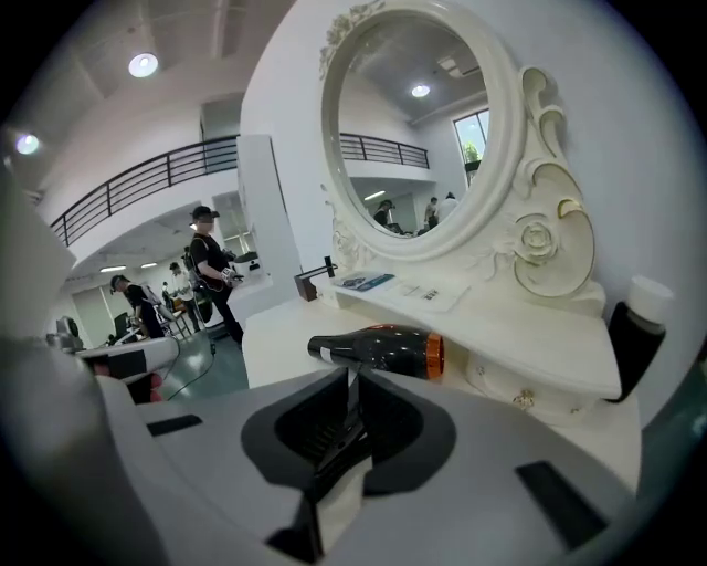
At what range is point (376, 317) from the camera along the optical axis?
43.4 cm

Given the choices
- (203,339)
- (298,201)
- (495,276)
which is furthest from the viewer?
(203,339)

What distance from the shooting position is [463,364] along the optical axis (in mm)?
226

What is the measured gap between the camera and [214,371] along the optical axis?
1.435m

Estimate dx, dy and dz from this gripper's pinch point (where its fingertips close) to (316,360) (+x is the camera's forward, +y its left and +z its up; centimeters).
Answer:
(22.3, 6.8, -10.0)

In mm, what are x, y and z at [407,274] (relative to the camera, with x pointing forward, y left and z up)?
(384, -129, 31)

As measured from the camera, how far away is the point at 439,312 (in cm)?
23.3

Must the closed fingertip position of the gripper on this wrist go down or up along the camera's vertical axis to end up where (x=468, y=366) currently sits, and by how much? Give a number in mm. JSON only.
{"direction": "down", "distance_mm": 56}

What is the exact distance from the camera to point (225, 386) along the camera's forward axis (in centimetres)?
122.3

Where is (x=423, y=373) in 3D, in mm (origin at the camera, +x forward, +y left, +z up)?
(183, -87, -104)

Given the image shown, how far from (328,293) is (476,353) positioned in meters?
0.441

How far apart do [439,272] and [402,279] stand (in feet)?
0.322

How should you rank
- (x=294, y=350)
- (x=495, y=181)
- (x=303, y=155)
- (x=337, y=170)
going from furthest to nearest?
(x=303, y=155), (x=337, y=170), (x=294, y=350), (x=495, y=181)

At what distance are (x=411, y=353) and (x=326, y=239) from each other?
2.198 feet

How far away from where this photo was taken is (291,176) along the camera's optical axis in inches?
33.81

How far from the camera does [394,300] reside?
30.8 cm

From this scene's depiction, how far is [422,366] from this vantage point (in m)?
0.183

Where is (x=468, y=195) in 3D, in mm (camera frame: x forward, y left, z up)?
(204, -176, 140)

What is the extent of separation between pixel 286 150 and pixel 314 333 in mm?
1033

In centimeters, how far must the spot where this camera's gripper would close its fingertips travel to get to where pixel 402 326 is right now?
14.9

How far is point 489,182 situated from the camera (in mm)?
170

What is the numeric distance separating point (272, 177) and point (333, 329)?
1219mm

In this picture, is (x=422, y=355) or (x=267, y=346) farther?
(x=267, y=346)

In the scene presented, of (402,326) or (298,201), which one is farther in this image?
(298,201)

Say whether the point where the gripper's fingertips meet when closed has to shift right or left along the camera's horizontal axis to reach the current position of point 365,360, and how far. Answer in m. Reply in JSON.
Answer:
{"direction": "right", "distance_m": 0.024}

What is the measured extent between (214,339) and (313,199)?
105.79 inches
